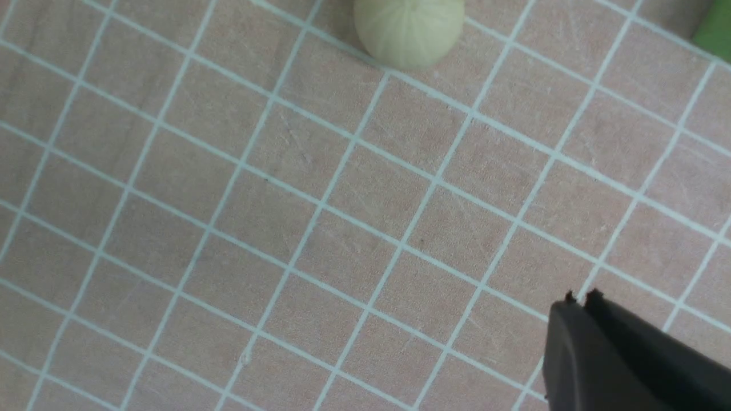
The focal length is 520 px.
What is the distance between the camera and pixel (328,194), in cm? Close to 27.9 cm.
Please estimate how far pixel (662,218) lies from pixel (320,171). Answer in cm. roughly 18.2 cm
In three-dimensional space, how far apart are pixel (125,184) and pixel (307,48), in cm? Roughly 12.3 cm in a straight line.
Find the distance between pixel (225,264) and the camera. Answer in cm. Pixel (225,264) sits about 28.5 cm away.
